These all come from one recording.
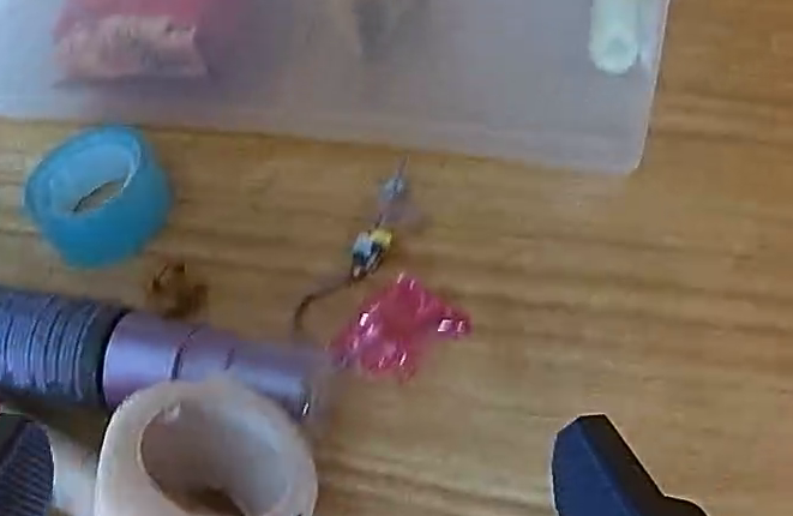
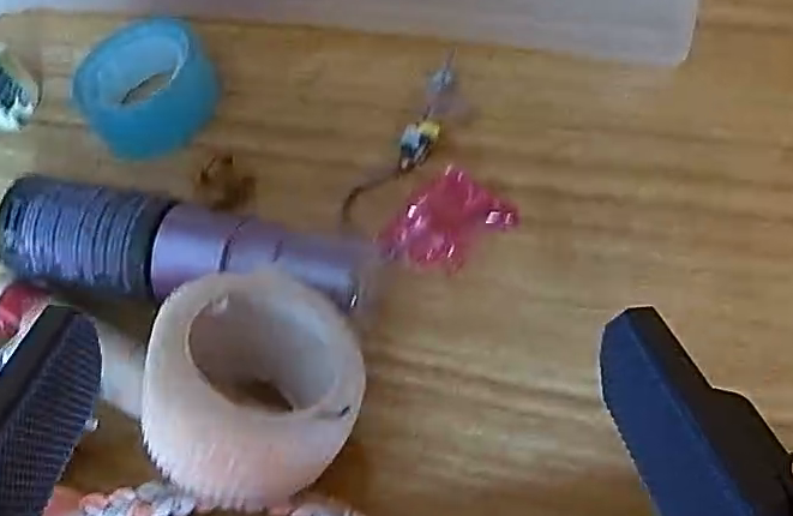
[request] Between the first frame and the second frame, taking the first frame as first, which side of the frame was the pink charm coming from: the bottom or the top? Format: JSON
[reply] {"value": "the bottom"}
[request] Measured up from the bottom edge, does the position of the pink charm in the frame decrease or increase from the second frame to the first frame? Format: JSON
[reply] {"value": "decrease"}
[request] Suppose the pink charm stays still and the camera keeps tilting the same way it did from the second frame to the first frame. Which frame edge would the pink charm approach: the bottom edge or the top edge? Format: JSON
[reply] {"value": "the bottom edge"}
